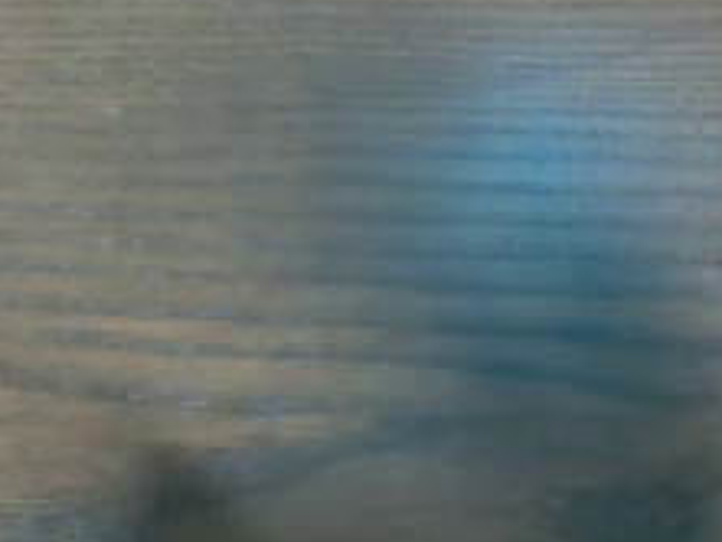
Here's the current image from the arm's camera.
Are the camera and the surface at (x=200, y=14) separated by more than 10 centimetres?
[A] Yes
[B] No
A

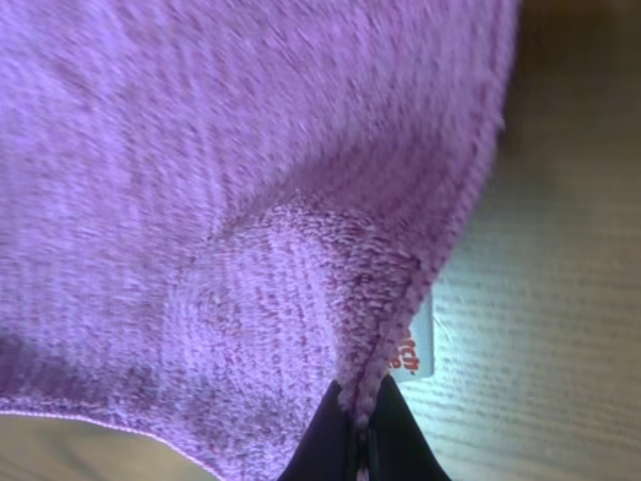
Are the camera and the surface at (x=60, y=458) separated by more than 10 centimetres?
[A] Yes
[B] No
A

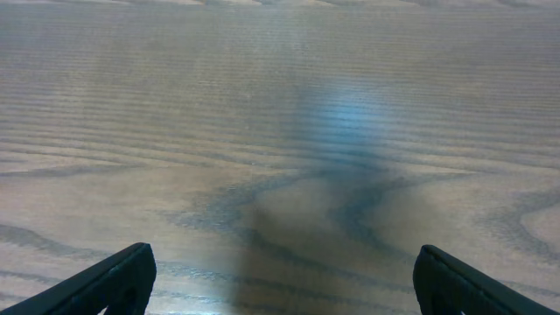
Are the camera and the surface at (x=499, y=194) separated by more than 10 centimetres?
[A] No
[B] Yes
B

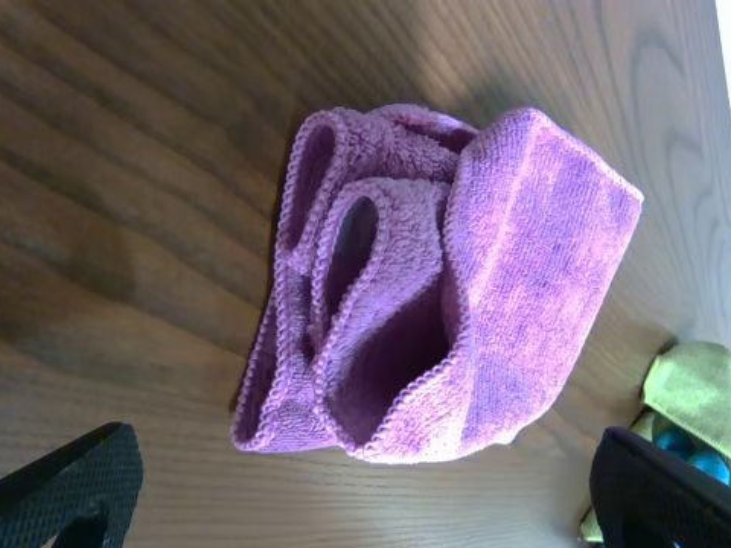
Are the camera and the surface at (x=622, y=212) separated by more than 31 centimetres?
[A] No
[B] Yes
A

